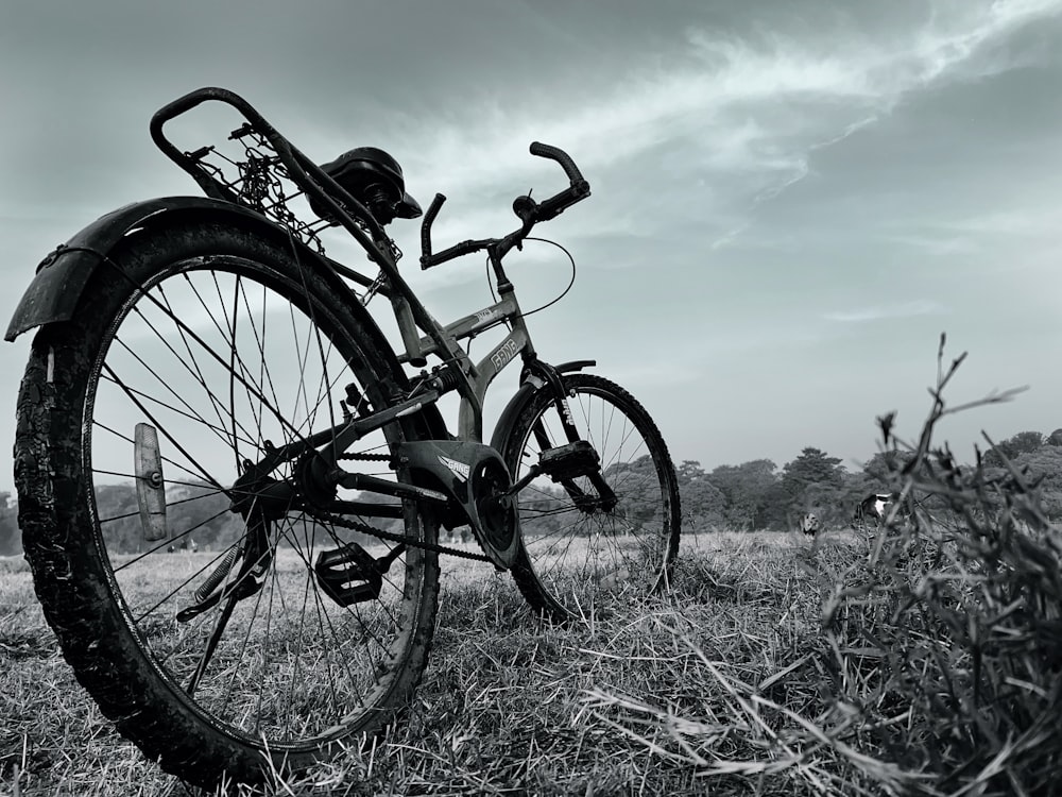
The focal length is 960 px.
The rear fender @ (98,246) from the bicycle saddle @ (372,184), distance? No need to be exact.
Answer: 0.6 m
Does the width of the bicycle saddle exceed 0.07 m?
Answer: yes
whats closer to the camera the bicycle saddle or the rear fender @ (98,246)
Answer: the rear fender
